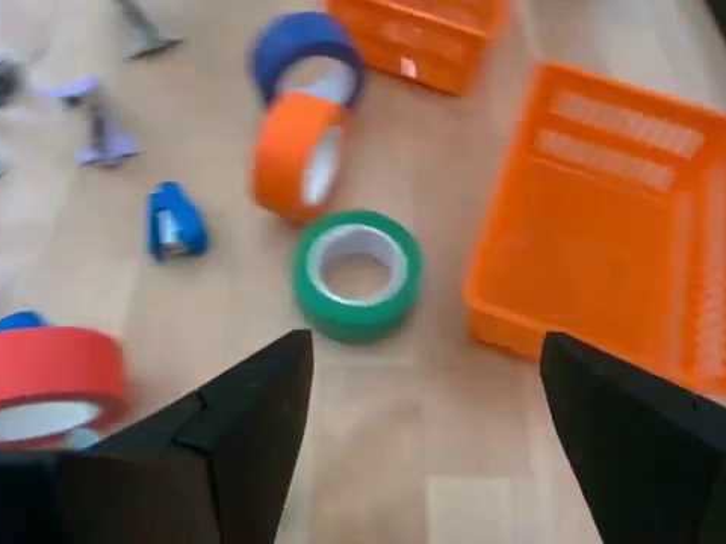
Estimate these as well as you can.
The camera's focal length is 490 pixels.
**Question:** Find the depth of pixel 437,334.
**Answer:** ~23.9cm.

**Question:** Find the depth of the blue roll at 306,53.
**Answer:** ~25.1cm.

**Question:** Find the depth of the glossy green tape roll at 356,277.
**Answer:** ~25.2cm.

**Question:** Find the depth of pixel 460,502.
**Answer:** ~20.4cm.

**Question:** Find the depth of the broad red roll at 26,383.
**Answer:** ~16.8cm.

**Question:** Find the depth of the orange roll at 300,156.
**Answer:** ~22.0cm.

